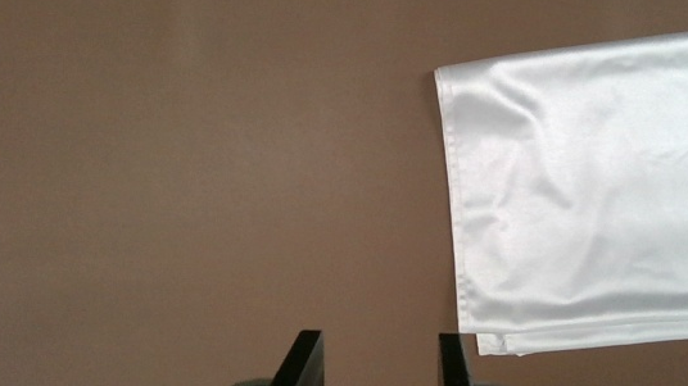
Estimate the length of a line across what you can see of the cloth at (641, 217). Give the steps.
Real size ≈ 35.0 cm
Endpoints: (625, 41), (653, 340)
Apparent size = √((653 − 625)² + (340 − 41)²) = 300 px
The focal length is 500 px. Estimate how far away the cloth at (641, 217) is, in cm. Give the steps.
Distance = focal length × real size / apparent size = 500 × 35.0 / 300 = 58.3 cm
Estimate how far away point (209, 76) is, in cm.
61.5
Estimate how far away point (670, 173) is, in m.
0.58
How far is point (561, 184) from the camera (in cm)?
58.6
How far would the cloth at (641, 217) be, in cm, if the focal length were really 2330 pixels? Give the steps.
Distance = focal length × real size / apparent size = 2330 × 35.0 / 300 = 271.8 cm
